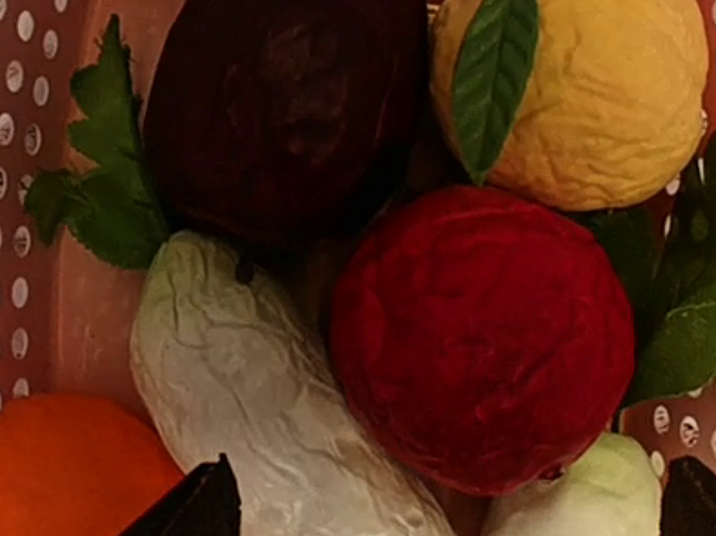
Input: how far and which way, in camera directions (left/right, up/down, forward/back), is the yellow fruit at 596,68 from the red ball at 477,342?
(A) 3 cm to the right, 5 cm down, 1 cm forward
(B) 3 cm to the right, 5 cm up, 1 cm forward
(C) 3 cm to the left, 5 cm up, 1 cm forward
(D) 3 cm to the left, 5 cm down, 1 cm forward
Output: B
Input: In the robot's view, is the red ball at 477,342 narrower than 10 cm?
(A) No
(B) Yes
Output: B
